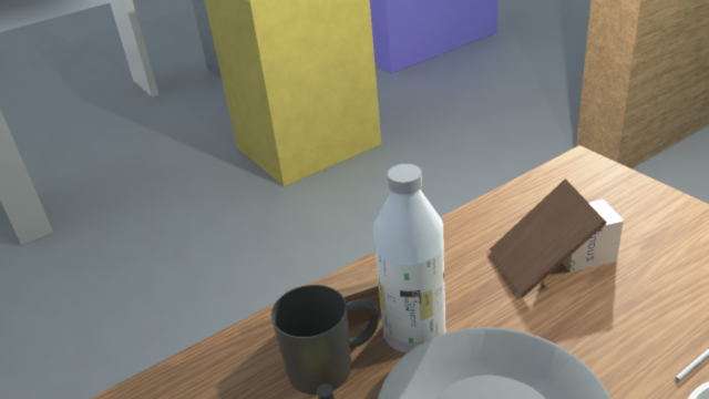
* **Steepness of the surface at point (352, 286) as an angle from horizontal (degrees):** 1
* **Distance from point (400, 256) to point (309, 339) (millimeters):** 109
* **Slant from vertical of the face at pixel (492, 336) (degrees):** 63
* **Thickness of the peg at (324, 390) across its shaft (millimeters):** 14
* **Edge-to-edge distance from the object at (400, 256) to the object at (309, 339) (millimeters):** 7
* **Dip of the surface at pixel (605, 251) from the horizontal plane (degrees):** 90
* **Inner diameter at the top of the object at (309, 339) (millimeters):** 68
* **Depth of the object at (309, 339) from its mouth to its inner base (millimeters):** 71
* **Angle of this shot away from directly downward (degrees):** 56
